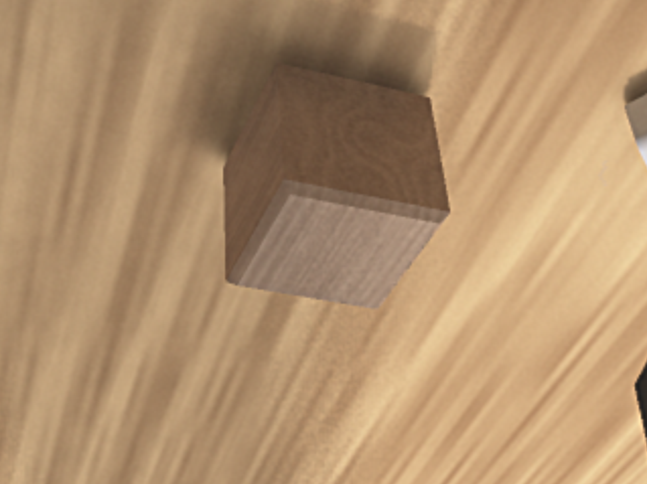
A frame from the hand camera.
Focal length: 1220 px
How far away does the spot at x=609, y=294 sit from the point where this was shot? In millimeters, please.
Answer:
Around 223 millimeters
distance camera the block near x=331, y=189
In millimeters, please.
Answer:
Around 158 millimeters
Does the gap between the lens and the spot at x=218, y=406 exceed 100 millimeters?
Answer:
Yes
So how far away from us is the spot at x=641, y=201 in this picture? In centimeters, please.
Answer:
Around 20.2 centimeters
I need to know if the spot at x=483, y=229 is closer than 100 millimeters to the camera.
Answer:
No
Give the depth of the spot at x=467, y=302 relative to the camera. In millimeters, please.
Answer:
Around 222 millimeters
